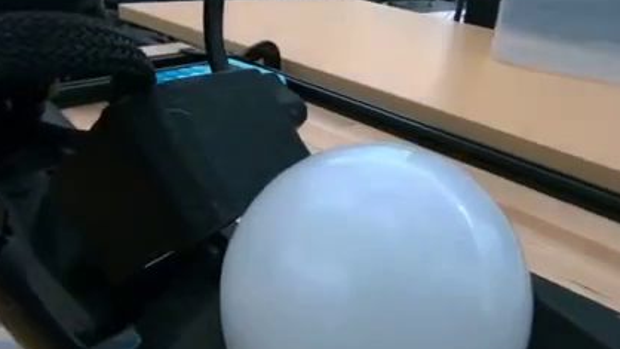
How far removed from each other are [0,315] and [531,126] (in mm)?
579

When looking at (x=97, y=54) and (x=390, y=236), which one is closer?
(x=390, y=236)

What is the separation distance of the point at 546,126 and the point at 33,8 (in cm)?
58.0

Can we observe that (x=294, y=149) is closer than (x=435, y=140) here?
Yes

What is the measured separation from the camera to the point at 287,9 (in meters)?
1.160

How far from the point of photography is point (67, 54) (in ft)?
0.378

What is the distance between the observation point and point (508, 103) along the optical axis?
2.159ft

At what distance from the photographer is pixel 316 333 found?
74 millimetres

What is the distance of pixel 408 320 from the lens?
72 mm

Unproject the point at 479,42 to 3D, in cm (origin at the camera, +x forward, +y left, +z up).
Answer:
(104.6, -37.0, 28.6)

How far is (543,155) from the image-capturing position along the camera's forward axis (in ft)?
1.720

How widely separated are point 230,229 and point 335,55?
0.715 metres

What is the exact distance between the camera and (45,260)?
12.0 cm

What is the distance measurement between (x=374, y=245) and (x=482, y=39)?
44.44 inches

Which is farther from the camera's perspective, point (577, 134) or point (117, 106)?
point (577, 134)

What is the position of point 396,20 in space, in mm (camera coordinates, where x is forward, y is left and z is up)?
(1196, -215, 378)

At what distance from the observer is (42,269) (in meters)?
0.120
